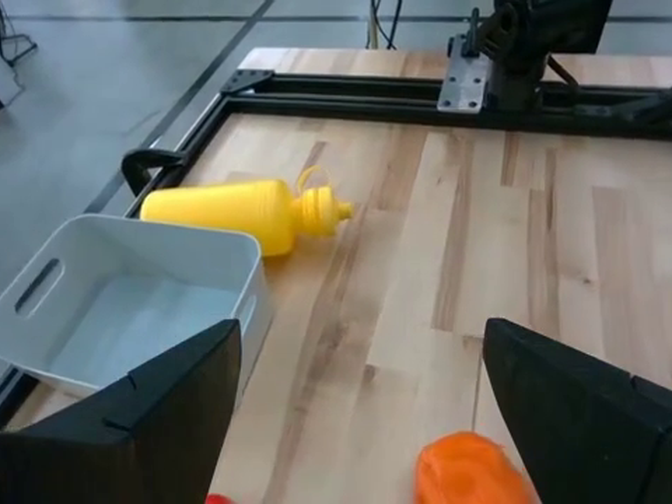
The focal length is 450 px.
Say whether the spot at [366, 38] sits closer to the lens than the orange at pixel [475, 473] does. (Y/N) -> N
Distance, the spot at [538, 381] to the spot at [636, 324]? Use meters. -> roughly 0.340 meters
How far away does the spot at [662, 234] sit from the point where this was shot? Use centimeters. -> roughly 41.2 centimeters
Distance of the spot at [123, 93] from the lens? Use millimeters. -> roughly 2556 millimeters
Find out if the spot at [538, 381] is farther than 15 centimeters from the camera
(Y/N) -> N
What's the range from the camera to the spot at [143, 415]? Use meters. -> roughly 0.061 meters
